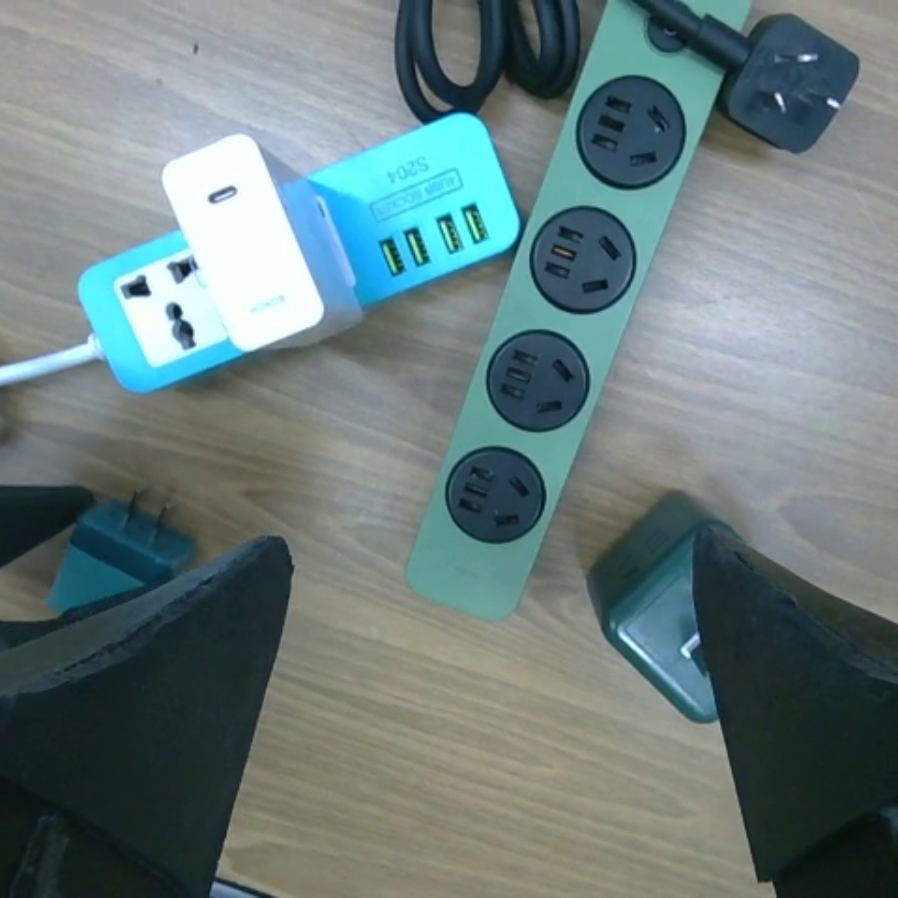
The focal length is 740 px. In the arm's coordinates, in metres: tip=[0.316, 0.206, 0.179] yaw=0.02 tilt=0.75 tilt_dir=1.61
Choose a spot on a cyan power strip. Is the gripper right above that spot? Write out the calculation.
Cyan power strip: pixel (421, 206)
Going straight down, the gripper lands at: (508, 465)
Gap right in the picture ≈ -0.028 m
Gap up in the picture ≈ 0.091 m
Picture right, in the arm's axes = (cos(yaw), sin(yaw)) = (cos(0.02), sin(0.02)) = (1.000, 0.020)
Picture up, in the arm's axes = (-sin(yaw), cos(yaw)) = (-0.020, 1.000)
Move = gap right × picture right + gap up × picture up = -0.028 × (1.000, 0.020) + 0.091 × (-0.020, 1.000) = (-0.030, 0.090) m
Goal = tip + move = (0.316, 0.206) + (-0.030, 0.090) = (0.286, 0.296) m
Length of the move = √((-0.030)² + 0.090²) = 0.095 m
Lined up (within 0.02 m)? 0.095 ≥ 0.02, so no
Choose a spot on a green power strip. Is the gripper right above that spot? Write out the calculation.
Green power strip: pixel (642, 107)
Going straight down, the gripper lands at: (508, 465)
Gap right in the picture ≈ 0.047 m
Gap up in the picture ≈ 0.120 m
Picture right, in the arm's axes = (cos(yaw), sin(yaw)) = (cos(0.02), sin(0.02)) = (1.000, 0.020)
Picture up, in the arm's axes = (-sin(yaw), cos(yaw)) = (-0.020, 1.000)
Move = gap right × picture right + gap up × picture up = 0.047 × (1.000, 0.020) + 0.120 × (-0.020, 1.000) = (0.045, 0.121) m
Goal = tip + move = (0.316, 0.206) + (0.045, 0.121) = (0.361, 0.327) m
Length of the move = √(0.045² + 0.121²) = 0.129 m
Lined up (within 0.02 m)? 0.129 ≥ 0.02, so no
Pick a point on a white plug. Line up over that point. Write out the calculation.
White plug: pixel (255, 225)
Going straight down, the gripper lands at: (508, 465)
Gap right in the picture ≈ -0.066 m
Gap up in the picture ≈ 0.075 m
Picture right, in the arm's axes = (cos(yaw), sin(yaw)) = (cos(0.02), sin(0.02)) = (1.000, 0.020)
Picture up, in the arm's axes = (-sin(yaw), cos(yaw)) = (-0.020, 1.000)
Move = gap right × picture right + gap up × picture up = -0.066 × (1.000, 0.020) + 0.075 × (-0.020, 1.000) = (-0.068, 0.074) m
Goal = tip + move = (0.316, 0.206) + (-0.068, 0.074) = (0.248, 0.280) m
Length of the move = √((-0.068)² + 0.074²) = 0.100 m
Lined up to begin with (within 0.02 m)? 0.100 ≥ 0.02, so no
